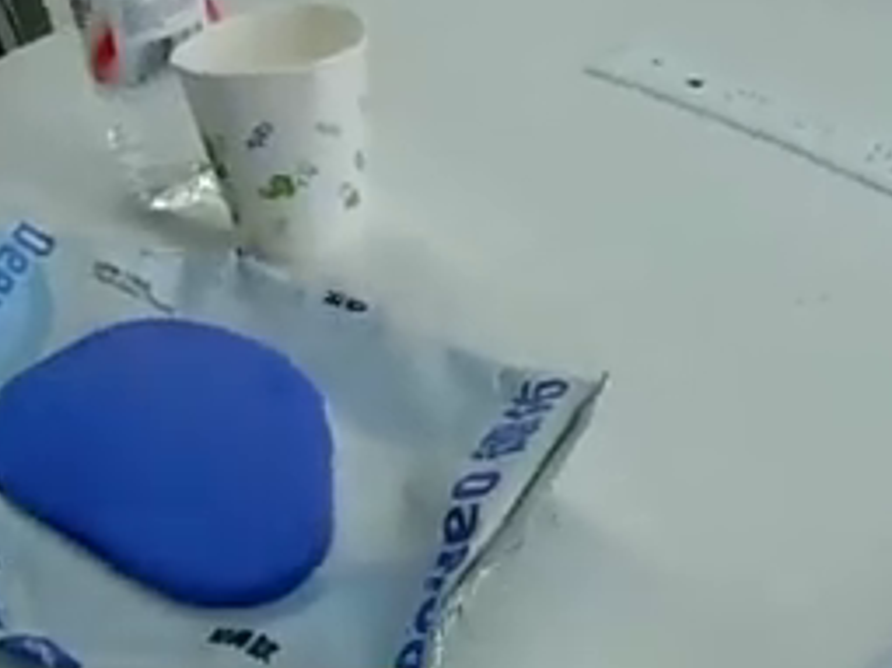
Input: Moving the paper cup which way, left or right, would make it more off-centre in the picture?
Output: left
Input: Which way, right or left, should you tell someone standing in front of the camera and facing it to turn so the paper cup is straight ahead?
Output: right
